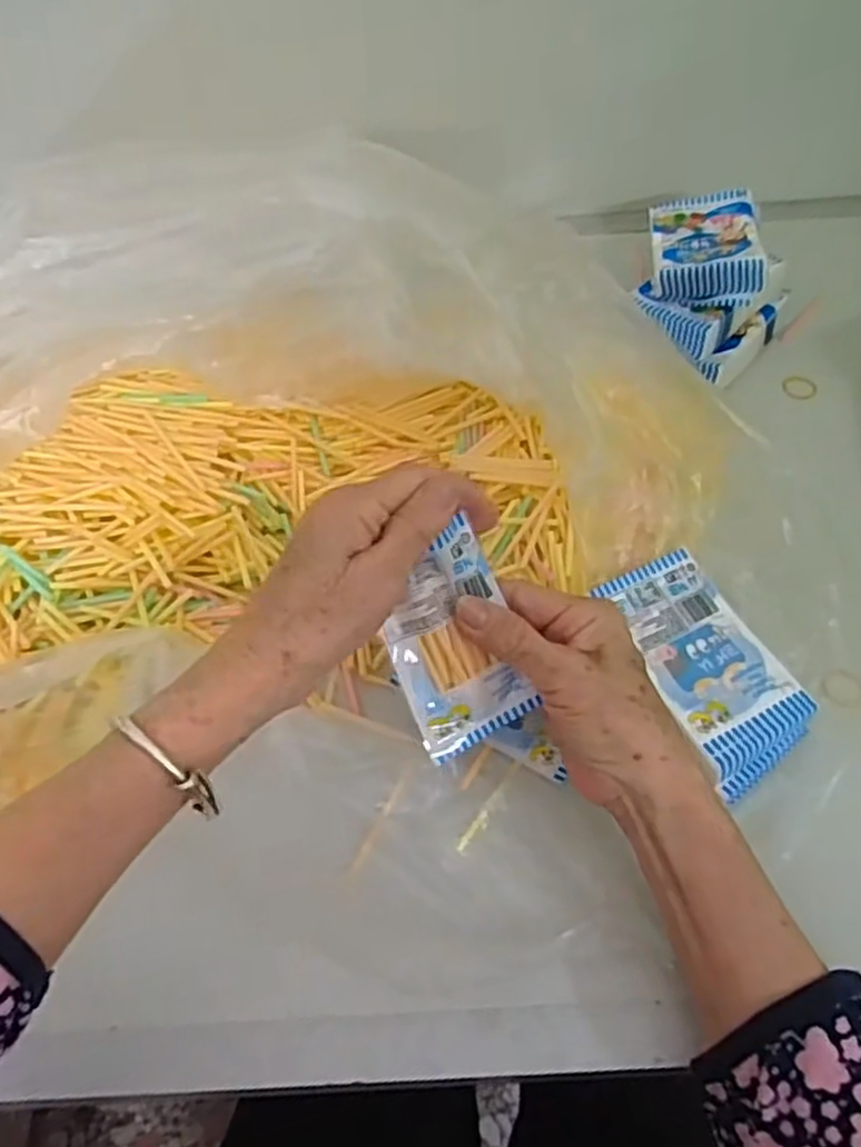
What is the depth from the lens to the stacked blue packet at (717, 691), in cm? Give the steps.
Edges: (648, 563), (778, 765)
Actual size across the view ≈ 12.8 cm
Apparent size = sqrt((778 - 648)^2 + (765 - 563)^2) = 240 px
Focal length ≈ 800 px
Distance from the camera = focal length * actual size / apparent size = 800 * 12.8 / 240 = 42.7 cm
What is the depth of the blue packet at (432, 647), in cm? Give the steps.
Edges: (448, 523), (524, 716)
Actual size across the view ≈ 9.5 cm
Apparent size = sqrt((524 - 448)^2 + (716 - 523)^2) = 207 px
Distance from the camera = focal length * actual size / apparent size = 800 * 9.5 / 207 = 36.7 cm
